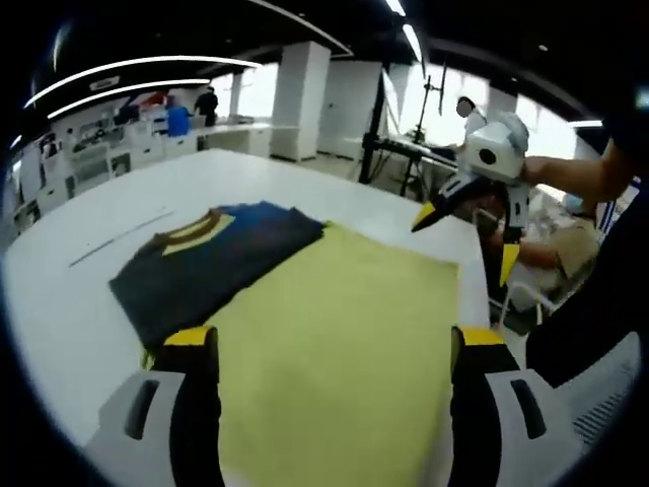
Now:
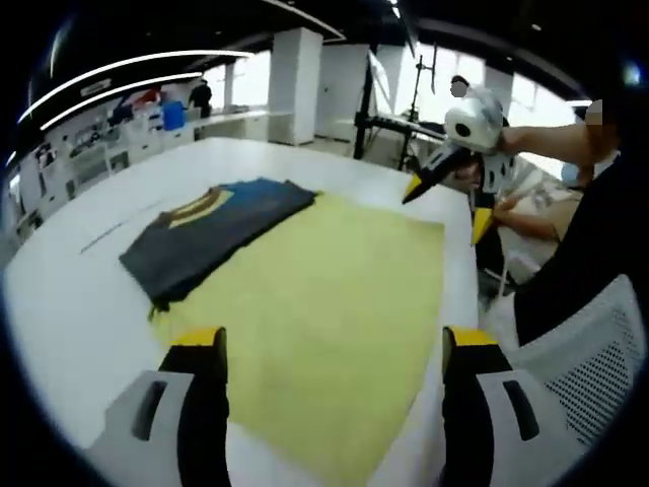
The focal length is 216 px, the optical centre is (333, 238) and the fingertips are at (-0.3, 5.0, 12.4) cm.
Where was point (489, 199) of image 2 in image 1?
[515, 233]
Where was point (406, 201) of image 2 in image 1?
[414, 230]
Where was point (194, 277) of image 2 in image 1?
[189, 322]
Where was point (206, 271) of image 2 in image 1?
[203, 315]
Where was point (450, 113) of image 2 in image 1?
[474, 137]
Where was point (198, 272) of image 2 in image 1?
[194, 316]
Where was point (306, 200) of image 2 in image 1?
[314, 232]
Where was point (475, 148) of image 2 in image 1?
[497, 177]
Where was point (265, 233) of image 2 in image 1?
[268, 272]
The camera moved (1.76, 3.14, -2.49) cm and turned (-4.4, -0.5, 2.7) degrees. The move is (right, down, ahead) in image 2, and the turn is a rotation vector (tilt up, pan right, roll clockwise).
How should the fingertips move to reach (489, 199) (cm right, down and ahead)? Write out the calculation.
Same point in image 1: (515, 233)
Lens distortion: too large to triangulate
Depth by eye ~ 20.9 cm
Right of the camera ~ 18.9 cm
Down from the camera ~ -4.8 cm
Offset = (right, down, depth) - fingertips = (18.9, -4.8, 20.9) - (-0.3, 5.0, 12.4) = (19.2, -9.8, 8.5) cm
Would closing now pinch that exact spot? no
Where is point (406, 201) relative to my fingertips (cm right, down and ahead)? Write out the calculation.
Same point in image 1: (414, 230)
Lens distortion: too large to triangulate
Depth by eye ~ 31.5 cm
Right of the camera ~ 11.2 cm
Down from the camera ~ -5.7 cm
Offset = (right, down, depth) - fingertips = (11.2, -5.7, 31.5) - (-0.3, 5.0, 12.4) = (11.5, -10.7, 19.1) cm
Would closing now pinch that exact spot? no
